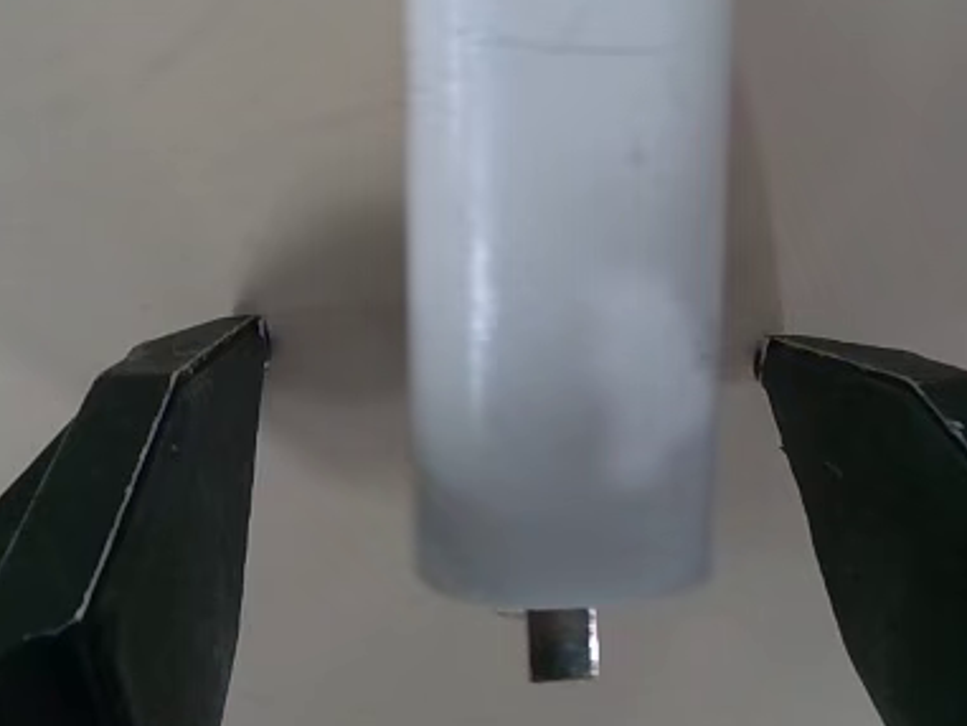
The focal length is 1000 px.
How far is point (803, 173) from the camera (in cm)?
10.2
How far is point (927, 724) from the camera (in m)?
0.075
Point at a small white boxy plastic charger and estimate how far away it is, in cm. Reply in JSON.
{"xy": [572, 270], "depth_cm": 8.2}
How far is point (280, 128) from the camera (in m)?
0.101
